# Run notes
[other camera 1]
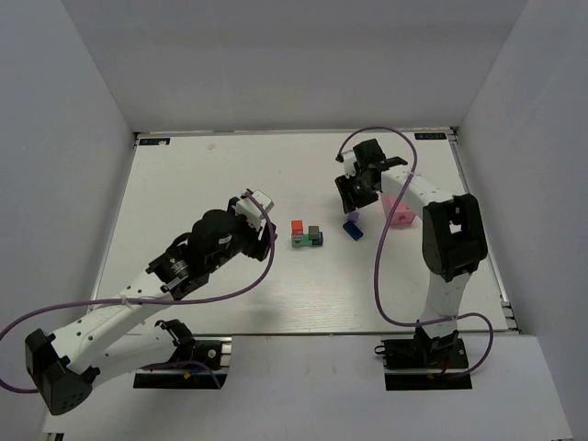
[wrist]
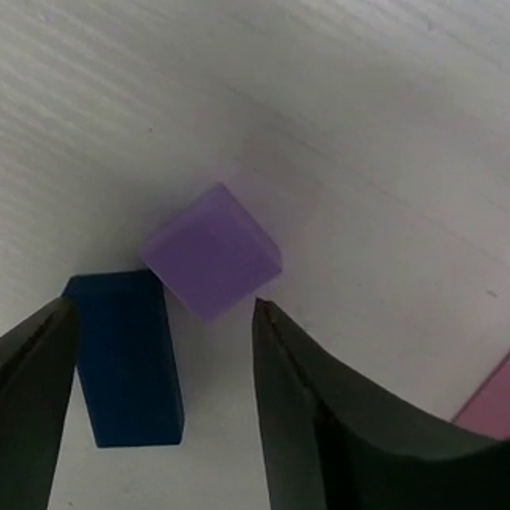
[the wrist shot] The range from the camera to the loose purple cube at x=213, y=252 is 0.177 m.
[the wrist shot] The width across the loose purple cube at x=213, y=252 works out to 0.032 m.
